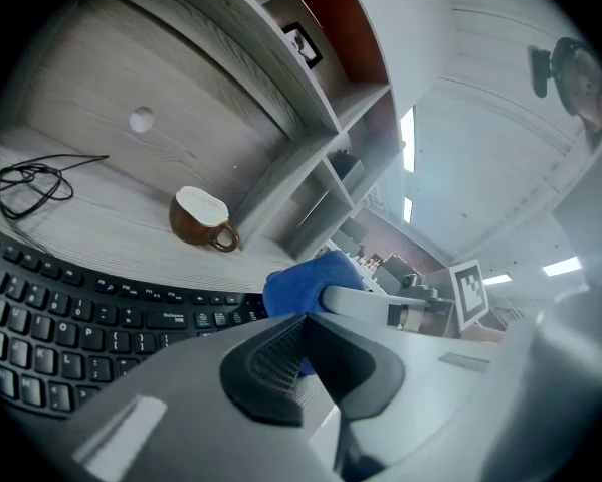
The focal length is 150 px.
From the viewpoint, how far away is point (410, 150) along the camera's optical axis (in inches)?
64.35

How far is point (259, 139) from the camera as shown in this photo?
1.053 ft

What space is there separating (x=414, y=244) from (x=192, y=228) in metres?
5.440

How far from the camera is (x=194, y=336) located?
0.335 ft

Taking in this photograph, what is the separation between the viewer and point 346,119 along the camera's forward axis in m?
0.277

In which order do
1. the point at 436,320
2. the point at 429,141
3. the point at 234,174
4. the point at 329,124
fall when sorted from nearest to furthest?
the point at 436,320
the point at 329,124
the point at 234,174
the point at 429,141

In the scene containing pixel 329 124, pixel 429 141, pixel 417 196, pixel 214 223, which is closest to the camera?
pixel 214 223

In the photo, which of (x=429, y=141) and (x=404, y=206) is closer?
(x=429, y=141)

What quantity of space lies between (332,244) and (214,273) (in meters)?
2.609

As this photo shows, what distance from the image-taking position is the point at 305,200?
53.7 centimetres

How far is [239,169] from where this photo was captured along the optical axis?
34.2cm

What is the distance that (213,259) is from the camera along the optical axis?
0.239m

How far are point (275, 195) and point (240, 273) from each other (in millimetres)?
177

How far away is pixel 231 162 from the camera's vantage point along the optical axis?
0.321 m

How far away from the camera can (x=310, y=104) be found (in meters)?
0.240

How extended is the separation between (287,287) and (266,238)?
0.398 meters

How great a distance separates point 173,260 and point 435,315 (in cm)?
32.2

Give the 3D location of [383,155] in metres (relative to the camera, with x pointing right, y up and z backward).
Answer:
(0.304, 0.318, -0.476)

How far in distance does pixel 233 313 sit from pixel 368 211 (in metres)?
5.832

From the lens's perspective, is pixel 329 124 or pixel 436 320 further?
pixel 329 124

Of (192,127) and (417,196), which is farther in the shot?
(417,196)

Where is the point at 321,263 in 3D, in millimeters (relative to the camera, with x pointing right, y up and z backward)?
(23, -25, -168)

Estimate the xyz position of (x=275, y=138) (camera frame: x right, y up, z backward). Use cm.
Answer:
(-6.4, 26.0, -33.8)
